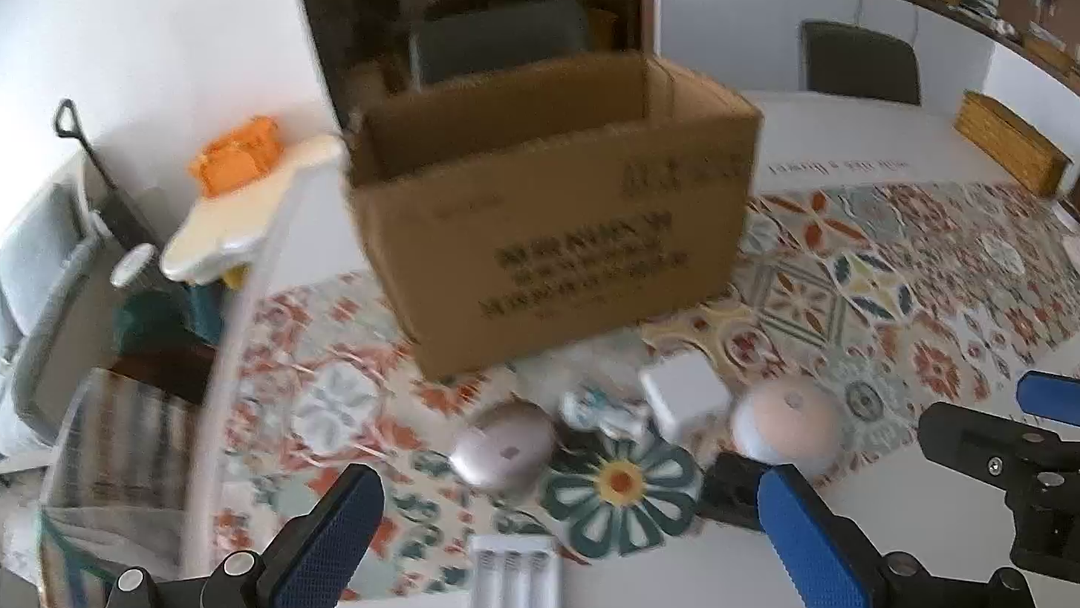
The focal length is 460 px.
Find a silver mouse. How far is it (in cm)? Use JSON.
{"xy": [504, 454], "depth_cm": 24.1}
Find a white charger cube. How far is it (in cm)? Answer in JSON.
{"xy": [683, 394], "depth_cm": 25.7}
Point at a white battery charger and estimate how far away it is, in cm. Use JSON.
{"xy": [512, 605], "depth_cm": 20.6}
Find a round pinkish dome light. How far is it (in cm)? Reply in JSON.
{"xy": [786, 428], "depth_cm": 23.2}
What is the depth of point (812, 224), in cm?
40.1
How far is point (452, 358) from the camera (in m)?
0.29
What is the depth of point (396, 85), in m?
1.06
